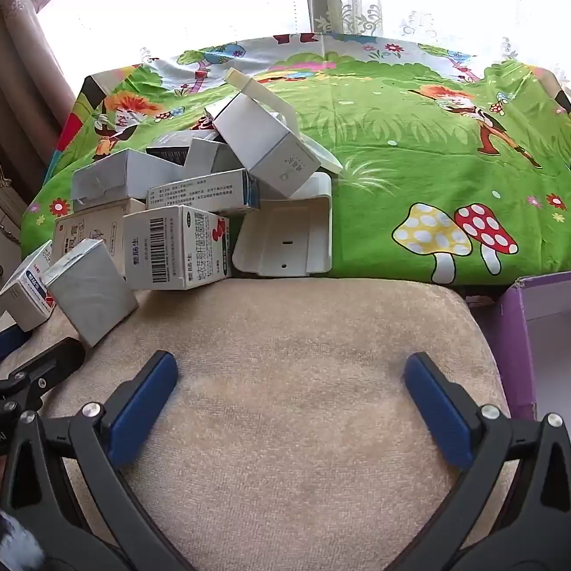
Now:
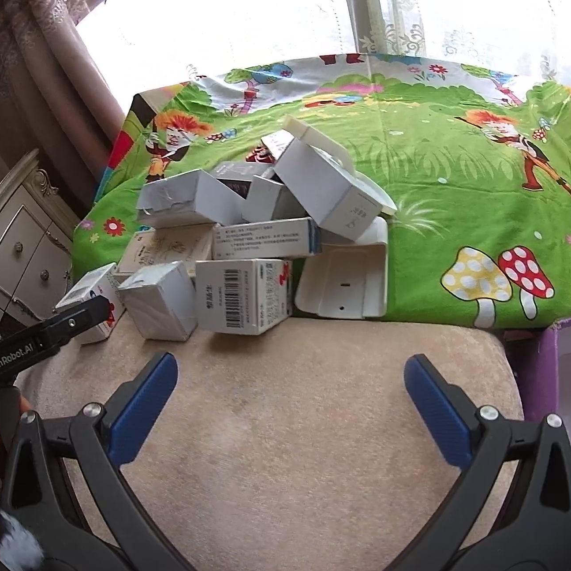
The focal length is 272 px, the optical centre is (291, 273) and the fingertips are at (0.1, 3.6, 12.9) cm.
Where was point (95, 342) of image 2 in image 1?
[38, 325]
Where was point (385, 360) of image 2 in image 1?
[331, 315]
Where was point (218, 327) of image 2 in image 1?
[145, 285]
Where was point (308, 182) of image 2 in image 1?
[246, 134]
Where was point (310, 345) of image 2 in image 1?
[246, 303]
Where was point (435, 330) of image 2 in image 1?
[389, 284]
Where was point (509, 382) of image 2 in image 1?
[479, 338]
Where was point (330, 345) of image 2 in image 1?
[267, 301]
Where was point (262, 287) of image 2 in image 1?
[190, 237]
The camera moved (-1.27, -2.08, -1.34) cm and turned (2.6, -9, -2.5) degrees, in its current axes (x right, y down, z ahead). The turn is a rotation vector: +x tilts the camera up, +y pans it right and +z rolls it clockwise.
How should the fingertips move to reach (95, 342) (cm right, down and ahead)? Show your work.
Same point in image 1: (38, 325)
Lens distortion: too large to triangulate
Depth by eye ≈ 17.7 cm
Right of the camera ≈ -16.2 cm
Down from the camera ≈ 5.7 cm
Offset = (right, down, depth) − fingertips = (-16.2, 5.7, 17.7) − (0.1, 3.6, 12.9) = (-16.3, 2.1, 4.8) cm
If I closed now, would that point be between the fingertips? no
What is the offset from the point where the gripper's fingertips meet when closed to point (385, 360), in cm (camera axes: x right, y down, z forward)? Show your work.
Same point in image 1: (331, 315)
Lens distortion: too large to triangulate
Depth by eye ≈ 12.8 cm
Right of the camera ≈ 4.8 cm
Down from the camera ≈ 4.5 cm
Offset = (right, down, depth) − fingertips = (4.8, 4.5, 12.8) − (0.1, 3.6, 12.9) = (4.7, 0.9, -0.1) cm
If I closed now, would that point be between the fingertips? maybe
